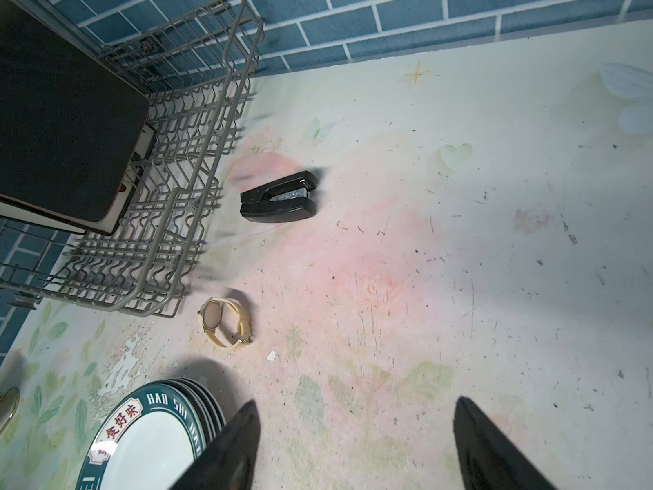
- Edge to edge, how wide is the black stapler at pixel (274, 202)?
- 0.051 m
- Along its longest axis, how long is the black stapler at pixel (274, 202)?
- 0.093 m
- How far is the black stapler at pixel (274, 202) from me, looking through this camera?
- 0.342 m
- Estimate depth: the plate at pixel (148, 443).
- 0.314 m
